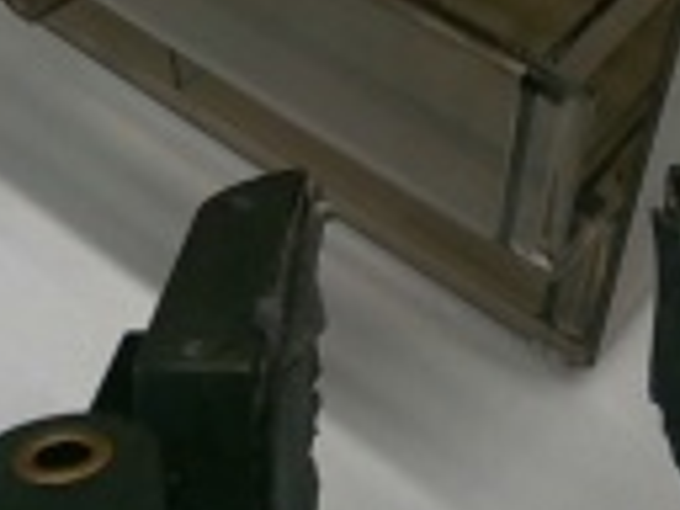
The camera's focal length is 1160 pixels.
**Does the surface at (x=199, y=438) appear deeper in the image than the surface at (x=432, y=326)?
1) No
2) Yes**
1)

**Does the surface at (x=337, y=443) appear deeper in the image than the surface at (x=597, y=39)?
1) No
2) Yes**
2)

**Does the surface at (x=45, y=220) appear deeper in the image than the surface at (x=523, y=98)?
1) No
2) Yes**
2)

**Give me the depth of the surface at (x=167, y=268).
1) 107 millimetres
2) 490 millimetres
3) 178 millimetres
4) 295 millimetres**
3)

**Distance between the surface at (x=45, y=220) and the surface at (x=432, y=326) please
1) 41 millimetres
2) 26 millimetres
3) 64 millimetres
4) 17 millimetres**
3)

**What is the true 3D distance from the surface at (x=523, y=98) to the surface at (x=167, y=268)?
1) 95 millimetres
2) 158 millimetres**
1)

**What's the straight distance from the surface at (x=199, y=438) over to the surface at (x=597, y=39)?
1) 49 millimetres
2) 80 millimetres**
1)

